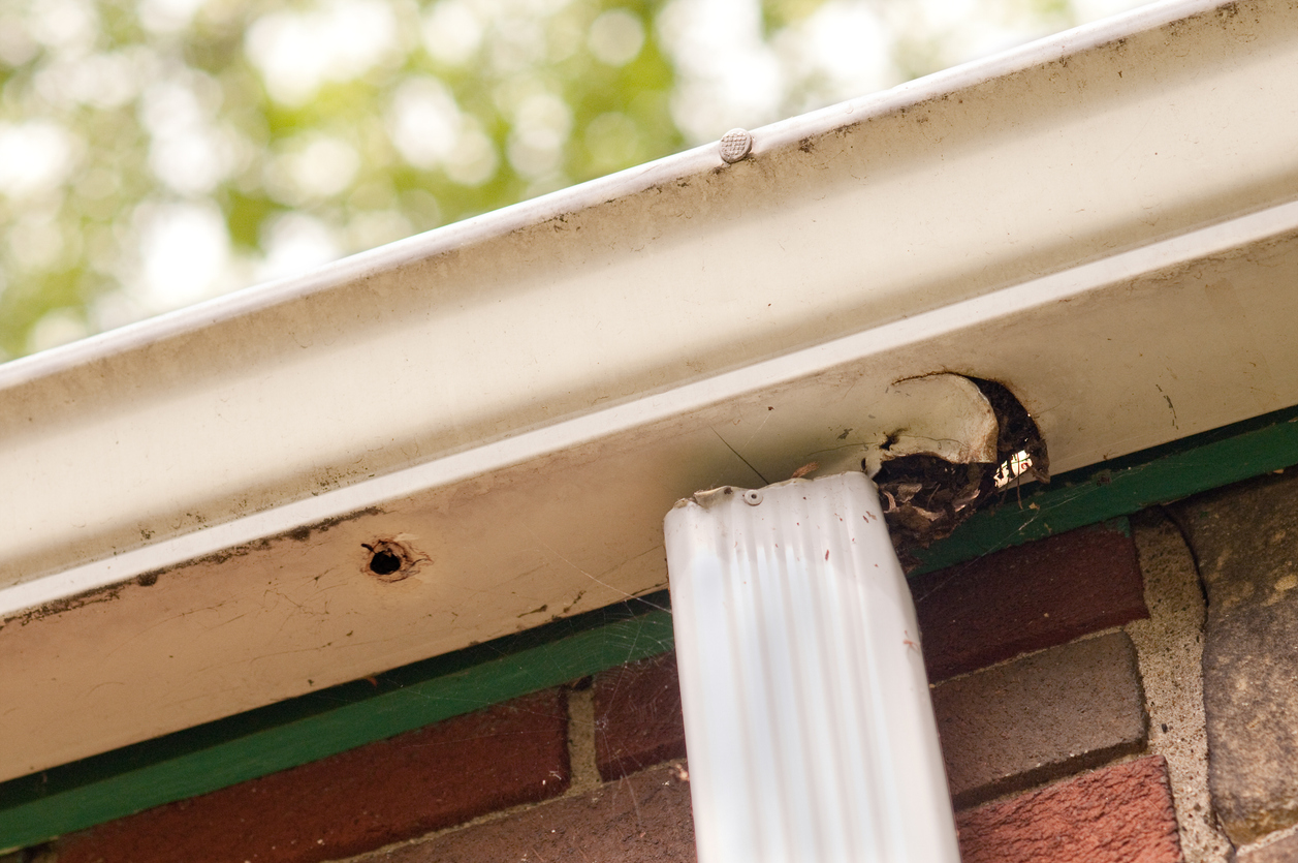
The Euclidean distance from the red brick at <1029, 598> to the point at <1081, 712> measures 2 in.
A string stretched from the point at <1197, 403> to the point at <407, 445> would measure 11 in.
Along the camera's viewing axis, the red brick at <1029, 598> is 18 in out.
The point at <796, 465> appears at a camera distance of 17 in.
